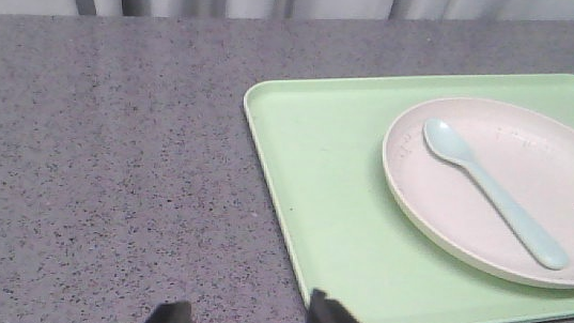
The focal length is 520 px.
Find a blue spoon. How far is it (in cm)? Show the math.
Location: (493, 193)
Edge pixels: (425, 123), (564, 267)
Span in pixels = sqrt((564 - 425)^2 + (267 - 123)^2) = 200 px
Real span ≈ 15.6 cm
Distance = focal length * real span / span in pixels = 520 * 15.6 / 200 = 40.6 cm
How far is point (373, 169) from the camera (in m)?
0.426
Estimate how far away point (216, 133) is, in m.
0.441
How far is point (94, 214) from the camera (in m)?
0.367
